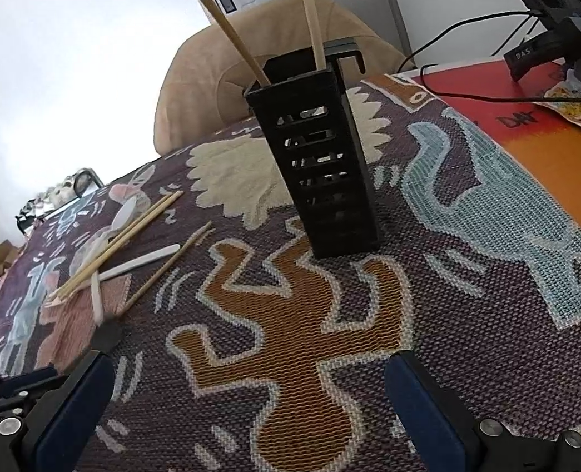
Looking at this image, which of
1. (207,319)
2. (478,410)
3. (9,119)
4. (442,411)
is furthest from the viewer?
(9,119)

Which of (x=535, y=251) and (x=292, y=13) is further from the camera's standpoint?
(x=292, y=13)

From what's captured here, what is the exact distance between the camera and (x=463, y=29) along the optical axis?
929 millimetres

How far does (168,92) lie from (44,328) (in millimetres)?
579

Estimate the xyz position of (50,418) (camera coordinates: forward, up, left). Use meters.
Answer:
(0.061, -0.046, 0.059)

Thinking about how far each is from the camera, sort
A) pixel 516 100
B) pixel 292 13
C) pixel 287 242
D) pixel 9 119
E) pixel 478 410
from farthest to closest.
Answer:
pixel 9 119 > pixel 292 13 > pixel 516 100 > pixel 287 242 > pixel 478 410

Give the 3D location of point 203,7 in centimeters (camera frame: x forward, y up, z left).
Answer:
(132.2, 109.2, 37.1)

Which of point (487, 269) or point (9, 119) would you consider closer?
point (487, 269)

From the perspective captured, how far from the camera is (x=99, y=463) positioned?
15.9 centimetres

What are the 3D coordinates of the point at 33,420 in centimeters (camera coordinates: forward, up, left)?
(5.9, -4.7, 6.5)

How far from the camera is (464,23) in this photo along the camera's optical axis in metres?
0.890

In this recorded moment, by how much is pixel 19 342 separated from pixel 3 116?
1.995 meters

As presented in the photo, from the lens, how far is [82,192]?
1659 millimetres

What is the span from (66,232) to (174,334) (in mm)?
365

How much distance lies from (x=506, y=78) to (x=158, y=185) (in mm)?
506

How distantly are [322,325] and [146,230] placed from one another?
0.815ft

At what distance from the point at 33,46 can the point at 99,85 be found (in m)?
0.488

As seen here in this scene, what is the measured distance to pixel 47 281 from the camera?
368 millimetres

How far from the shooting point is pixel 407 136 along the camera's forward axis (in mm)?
315

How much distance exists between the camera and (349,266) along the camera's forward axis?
0.732 feet

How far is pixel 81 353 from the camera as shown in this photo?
0.241 m

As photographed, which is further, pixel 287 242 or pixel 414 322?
pixel 287 242

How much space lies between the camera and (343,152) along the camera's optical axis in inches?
7.12
